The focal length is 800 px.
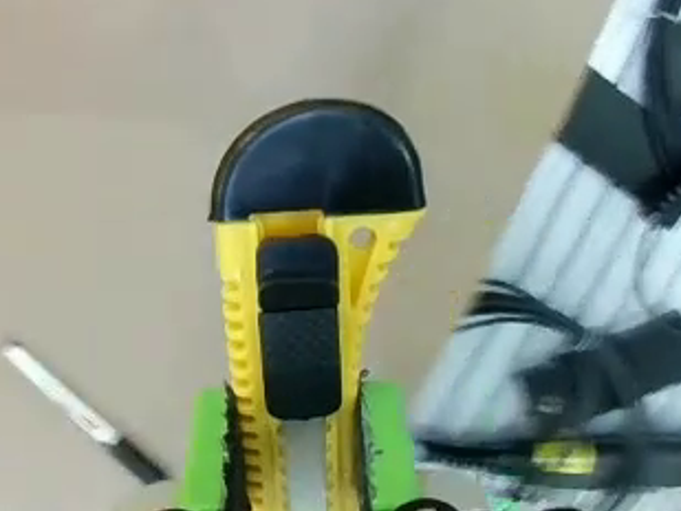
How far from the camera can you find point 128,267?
18.33 inches

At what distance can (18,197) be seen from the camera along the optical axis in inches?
17.84

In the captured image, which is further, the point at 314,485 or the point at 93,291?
the point at 93,291

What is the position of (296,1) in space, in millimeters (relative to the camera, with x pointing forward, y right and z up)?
(416, -23, 137)

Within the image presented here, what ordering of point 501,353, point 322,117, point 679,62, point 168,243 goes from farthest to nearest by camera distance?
point 501,353, point 679,62, point 168,243, point 322,117

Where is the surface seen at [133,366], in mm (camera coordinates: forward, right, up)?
(486, -129, -71)

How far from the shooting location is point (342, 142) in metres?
0.126

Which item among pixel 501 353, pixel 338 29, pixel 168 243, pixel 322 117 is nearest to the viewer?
pixel 322 117

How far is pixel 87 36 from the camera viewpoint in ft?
1.386

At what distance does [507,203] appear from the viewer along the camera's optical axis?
1.471ft

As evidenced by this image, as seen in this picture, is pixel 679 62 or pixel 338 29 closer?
pixel 338 29

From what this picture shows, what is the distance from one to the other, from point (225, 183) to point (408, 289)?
345 mm

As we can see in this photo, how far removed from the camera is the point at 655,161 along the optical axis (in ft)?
1.873

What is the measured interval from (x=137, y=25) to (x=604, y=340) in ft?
1.364

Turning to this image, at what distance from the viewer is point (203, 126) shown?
438 millimetres

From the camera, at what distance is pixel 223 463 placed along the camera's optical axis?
125 mm

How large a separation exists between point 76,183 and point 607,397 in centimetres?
43.8

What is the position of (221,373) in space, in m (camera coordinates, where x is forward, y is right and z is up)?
(0.486, -0.073, -0.073)

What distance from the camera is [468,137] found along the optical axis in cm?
43.7

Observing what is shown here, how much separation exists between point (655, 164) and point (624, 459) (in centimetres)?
24.3

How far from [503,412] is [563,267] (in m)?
0.131

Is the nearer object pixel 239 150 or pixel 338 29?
pixel 239 150

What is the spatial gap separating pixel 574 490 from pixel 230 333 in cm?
58.4
